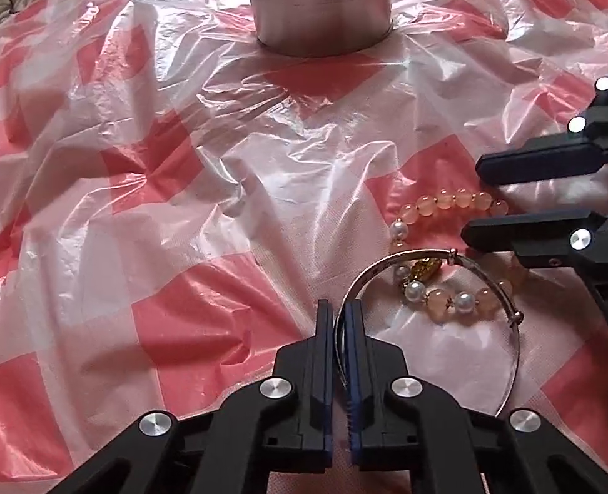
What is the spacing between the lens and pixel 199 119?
0.658 ft

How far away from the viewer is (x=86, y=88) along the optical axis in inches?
8.21

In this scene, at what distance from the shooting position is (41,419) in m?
0.123

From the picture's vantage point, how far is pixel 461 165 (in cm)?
16.5

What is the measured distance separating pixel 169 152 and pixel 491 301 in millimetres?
176

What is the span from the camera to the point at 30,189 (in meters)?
0.191

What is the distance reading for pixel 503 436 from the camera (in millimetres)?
64

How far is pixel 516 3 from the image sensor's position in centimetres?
22.3

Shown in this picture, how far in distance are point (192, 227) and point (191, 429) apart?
0.106 meters

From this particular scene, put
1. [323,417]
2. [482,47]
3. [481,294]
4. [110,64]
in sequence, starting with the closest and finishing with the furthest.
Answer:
[323,417], [481,294], [482,47], [110,64]

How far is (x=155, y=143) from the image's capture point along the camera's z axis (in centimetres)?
20.5

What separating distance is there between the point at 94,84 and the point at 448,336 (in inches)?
9.80

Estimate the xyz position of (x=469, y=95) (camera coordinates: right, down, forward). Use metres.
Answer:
(0.090, -0.083, 0.186)

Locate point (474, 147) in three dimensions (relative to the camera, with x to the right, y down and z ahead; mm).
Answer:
(82, -47, 170)

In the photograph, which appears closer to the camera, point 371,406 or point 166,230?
point 371,406

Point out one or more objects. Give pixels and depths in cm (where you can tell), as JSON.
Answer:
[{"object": "silver bangle", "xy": [512, 307]}, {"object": "sheet", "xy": [84, 182], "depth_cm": 19.5}]

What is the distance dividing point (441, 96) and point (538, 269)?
0.110 meters
